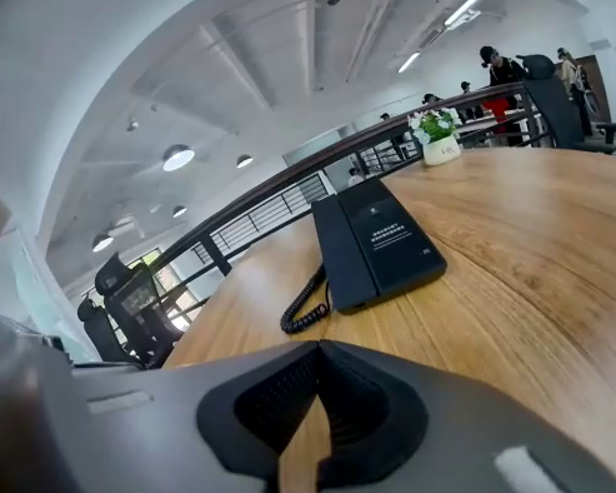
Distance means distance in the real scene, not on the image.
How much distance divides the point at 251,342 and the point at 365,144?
828 millimetres

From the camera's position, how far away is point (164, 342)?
0.95 metres

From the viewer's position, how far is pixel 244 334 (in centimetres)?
29.6

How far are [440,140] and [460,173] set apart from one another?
16.2 centimetres

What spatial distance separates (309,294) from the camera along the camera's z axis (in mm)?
292

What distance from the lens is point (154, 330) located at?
3.092 feet

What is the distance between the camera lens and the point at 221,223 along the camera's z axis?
0.95 metres

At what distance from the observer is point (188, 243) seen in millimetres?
1009

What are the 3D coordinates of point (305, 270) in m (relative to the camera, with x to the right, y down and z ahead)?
(-0.005, 0.050, 0.385)

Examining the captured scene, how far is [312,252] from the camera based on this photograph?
0.45 meters

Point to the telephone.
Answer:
(386, 244)

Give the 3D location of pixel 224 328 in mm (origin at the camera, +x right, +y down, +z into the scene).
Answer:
(-171, 165, 349)

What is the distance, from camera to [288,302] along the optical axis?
31.6cm
